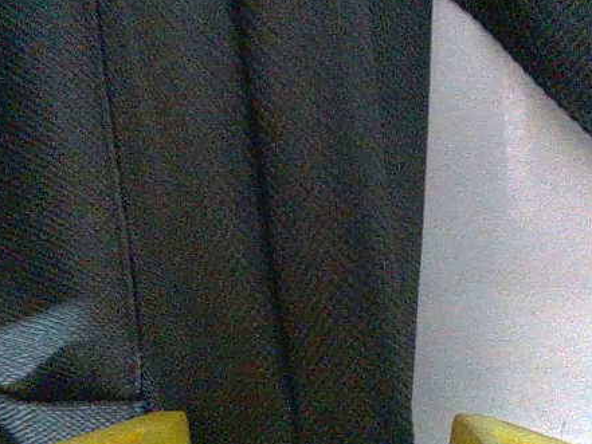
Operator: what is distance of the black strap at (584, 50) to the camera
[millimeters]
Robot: Estimated at 98 millimeters.
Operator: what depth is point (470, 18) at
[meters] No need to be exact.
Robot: I'd estimate 0.11 meters.
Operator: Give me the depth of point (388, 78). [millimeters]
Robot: Roughly 92 millimeters.
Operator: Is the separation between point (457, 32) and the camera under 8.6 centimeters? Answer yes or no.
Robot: No.
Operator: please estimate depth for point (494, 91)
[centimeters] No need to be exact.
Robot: That's 11 centimeters.
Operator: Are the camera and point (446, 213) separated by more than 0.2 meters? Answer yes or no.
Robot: No.
